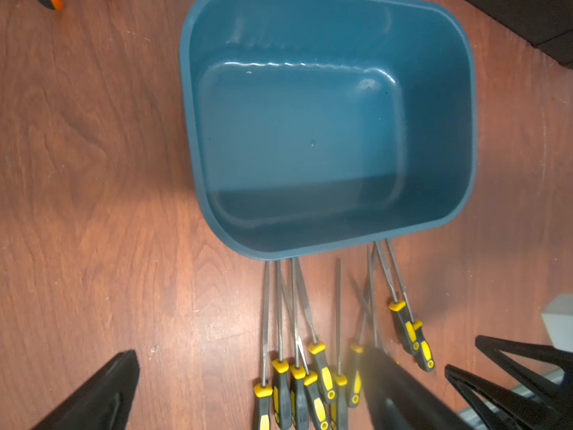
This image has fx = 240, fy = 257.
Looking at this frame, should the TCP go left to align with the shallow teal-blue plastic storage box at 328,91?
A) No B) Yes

A

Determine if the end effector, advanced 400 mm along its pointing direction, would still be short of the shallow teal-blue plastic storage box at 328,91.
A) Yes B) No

B

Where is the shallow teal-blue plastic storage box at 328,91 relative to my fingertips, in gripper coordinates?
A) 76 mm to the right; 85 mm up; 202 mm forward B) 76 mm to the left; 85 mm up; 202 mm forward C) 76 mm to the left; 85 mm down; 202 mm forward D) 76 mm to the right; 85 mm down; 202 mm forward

A

